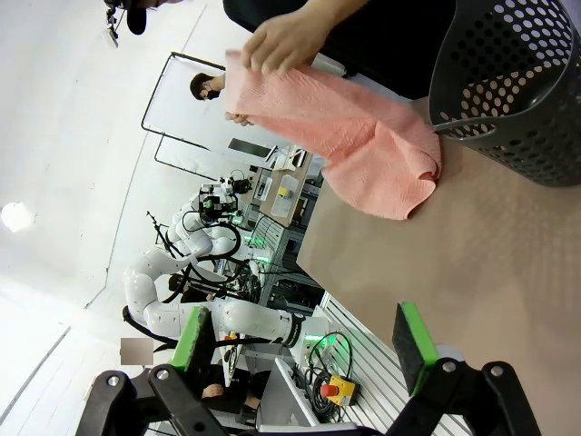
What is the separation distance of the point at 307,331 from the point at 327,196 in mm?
499

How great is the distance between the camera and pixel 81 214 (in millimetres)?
3631

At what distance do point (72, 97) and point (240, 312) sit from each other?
152.14 inches

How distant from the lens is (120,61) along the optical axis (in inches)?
130.51

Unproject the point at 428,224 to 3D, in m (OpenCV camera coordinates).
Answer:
(0.281, 0.003, 0.640)

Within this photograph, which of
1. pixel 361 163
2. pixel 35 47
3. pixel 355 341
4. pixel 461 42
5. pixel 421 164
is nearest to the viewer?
pixel 461 42

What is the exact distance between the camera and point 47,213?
346.8 cm

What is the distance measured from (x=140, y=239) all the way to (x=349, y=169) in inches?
148.94

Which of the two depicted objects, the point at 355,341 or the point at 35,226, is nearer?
the point at 355,341

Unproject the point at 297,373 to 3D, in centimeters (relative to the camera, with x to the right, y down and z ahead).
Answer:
(1.9, 61.6, 125.4)

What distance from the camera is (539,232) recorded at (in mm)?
386

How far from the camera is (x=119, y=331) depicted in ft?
11.948

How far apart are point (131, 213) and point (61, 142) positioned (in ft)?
4.420

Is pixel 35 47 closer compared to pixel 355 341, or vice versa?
pixel 355 341

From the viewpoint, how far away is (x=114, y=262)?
12.767 feet

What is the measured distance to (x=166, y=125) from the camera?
3.618 m

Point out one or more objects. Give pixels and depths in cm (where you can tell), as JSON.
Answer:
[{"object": "table", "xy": [472, 264], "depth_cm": 50.0}, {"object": "pink towel", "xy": [355, 137]}, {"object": "dark basket", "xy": [517, 82], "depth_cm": 40.9}]

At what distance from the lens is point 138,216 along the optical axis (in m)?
3.853
